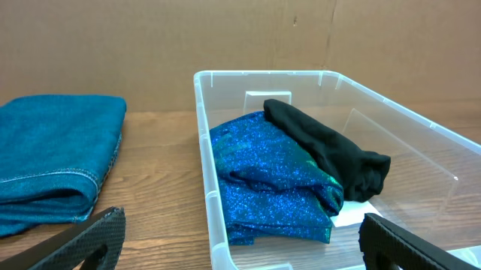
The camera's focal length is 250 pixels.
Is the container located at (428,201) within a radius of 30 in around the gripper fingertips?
Yes

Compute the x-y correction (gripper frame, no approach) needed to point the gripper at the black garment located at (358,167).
Right: 5.7 in, then down: 3.8 in

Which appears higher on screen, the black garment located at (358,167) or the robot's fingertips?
The black garment located at (358,167)

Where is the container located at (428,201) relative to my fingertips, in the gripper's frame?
Right: 9.4 in, then down: 5.4 in, then forward: 6.6 in

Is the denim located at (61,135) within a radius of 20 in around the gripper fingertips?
Yes

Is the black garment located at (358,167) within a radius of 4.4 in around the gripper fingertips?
No

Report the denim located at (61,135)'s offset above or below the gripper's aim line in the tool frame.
Down: 3.6 in

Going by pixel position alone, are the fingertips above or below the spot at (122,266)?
Above

